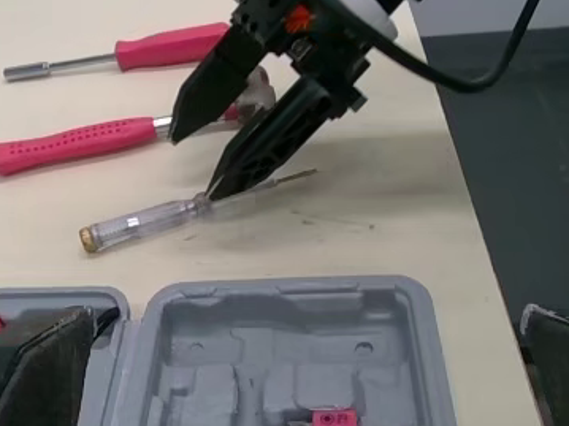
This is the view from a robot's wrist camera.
Along the camera's viewing axis, how much farther is point (133, 214) than point (435, 328)?
Answer: Depth-wise, point (133, 214) exceeds point (435, 328) by 0.084 meters.
